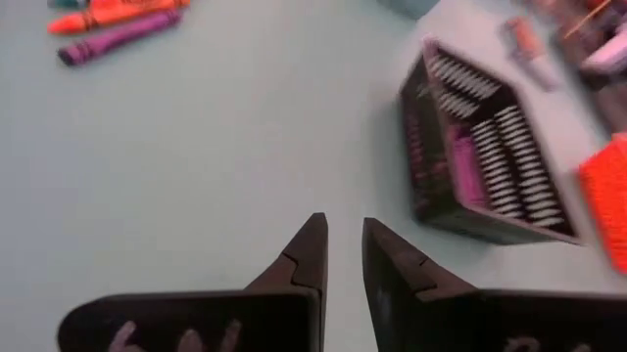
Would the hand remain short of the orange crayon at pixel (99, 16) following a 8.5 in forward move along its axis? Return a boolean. False
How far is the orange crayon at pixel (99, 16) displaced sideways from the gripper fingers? Left 5.4 in.
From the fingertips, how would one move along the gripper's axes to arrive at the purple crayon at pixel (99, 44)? Left 5.2 in / up 2.5 in / forward 3.6 in.
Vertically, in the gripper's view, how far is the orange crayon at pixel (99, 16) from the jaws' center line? Up 3.1 in.
